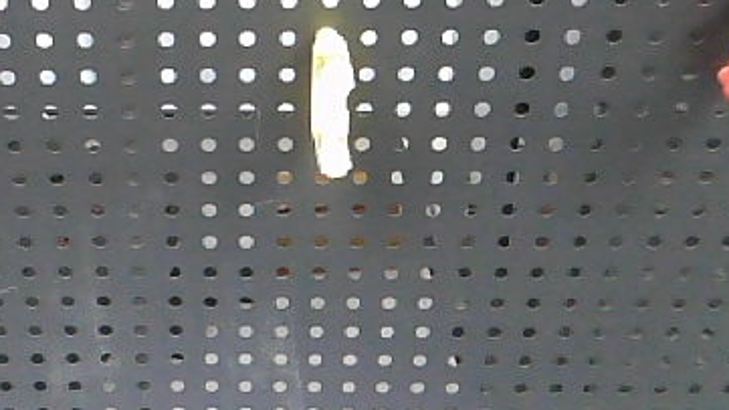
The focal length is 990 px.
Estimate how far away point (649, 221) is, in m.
0.42
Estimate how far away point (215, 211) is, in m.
0.42
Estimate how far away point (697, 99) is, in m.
0.40
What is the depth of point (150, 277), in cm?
43.6
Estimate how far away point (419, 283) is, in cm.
43.4
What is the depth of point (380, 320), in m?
0.44
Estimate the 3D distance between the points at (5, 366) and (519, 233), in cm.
23.9
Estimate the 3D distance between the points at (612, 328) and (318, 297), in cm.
13.5
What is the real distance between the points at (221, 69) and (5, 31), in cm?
8.5
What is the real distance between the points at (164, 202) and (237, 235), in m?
0.04
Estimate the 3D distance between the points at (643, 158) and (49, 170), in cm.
24.6
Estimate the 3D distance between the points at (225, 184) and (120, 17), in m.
0.09
